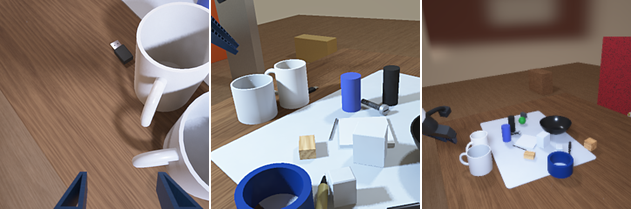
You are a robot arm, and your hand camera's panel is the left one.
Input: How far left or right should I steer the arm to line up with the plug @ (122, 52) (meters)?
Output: right: 0.017
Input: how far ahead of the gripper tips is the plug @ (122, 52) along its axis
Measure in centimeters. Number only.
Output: 19.9
